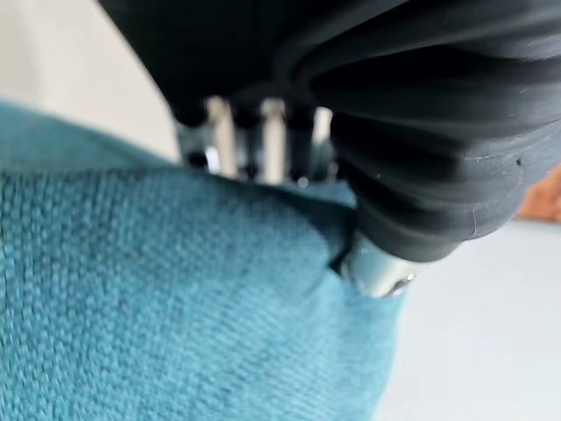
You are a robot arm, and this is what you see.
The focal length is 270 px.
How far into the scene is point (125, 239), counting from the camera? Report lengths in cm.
8 centimetres

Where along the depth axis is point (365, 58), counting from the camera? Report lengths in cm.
5 centimetres

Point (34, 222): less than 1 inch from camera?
nope

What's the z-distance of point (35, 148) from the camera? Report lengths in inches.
3 inches

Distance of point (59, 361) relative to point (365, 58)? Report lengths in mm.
102 millimetres

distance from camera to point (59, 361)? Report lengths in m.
0.07 metres

